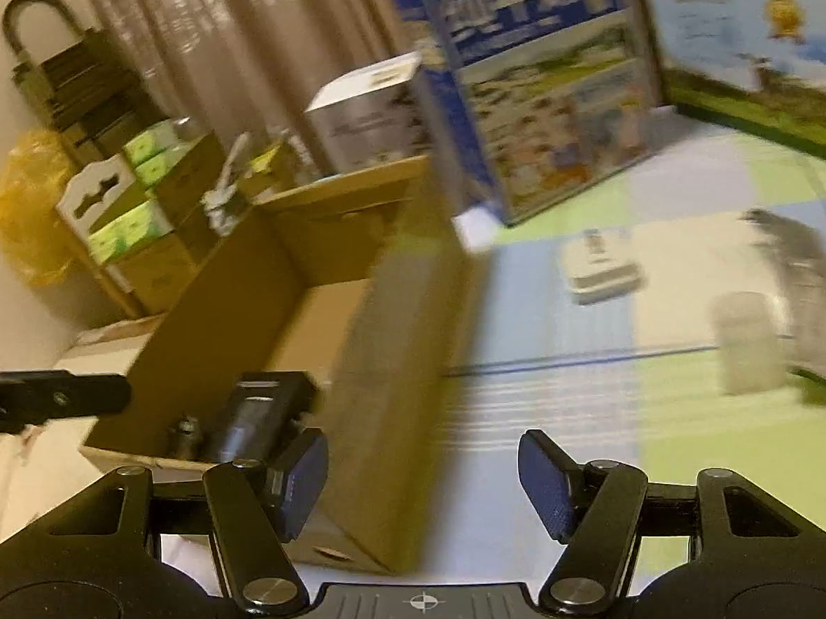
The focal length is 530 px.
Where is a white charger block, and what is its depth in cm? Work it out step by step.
Location: (600, 268)
Edges: (587, 230), (611, 296)
Size in pixels = √((611 − 587)² + (296 − 230)²) = 70 px
Actual size ≈ 6.1 cm
Distance = focal length × actual size ÷ size in pixels = 530 × 6.1 ÷ 70 = 46.2 cm
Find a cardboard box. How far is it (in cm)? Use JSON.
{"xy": [768, 47], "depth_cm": 42.7}
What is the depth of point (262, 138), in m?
1.799
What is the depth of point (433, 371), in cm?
41.7
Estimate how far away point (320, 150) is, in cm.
181.8
